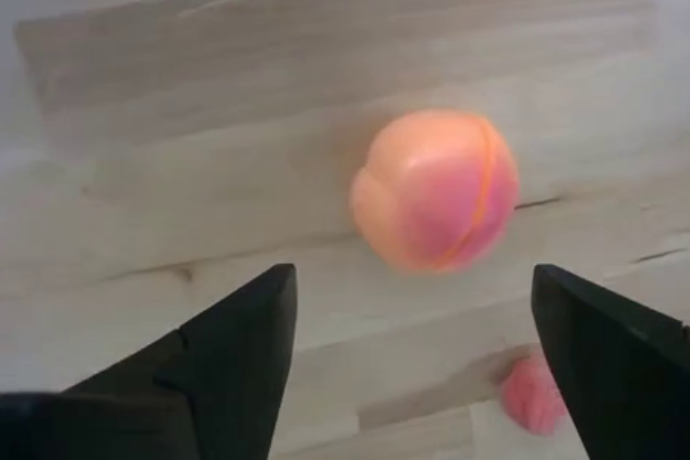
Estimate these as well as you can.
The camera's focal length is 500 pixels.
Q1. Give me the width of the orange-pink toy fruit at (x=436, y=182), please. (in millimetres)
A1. 50

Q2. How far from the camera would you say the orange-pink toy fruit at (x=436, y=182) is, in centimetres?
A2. 13.8

